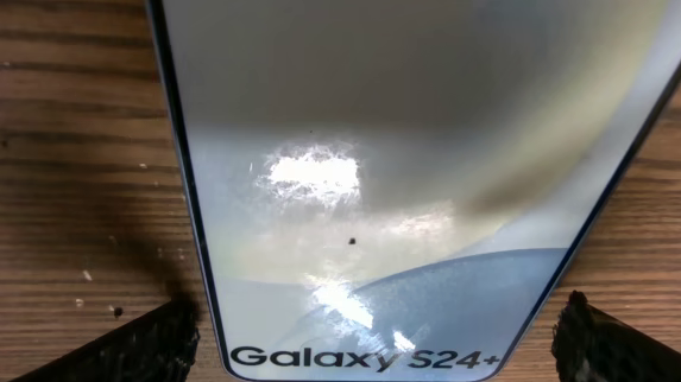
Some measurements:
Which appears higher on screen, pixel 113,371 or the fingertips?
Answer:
The fingertips.
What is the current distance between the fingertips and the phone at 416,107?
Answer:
About 5.7 cm.
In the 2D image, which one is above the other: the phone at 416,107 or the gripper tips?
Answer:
The phone at 416,107.
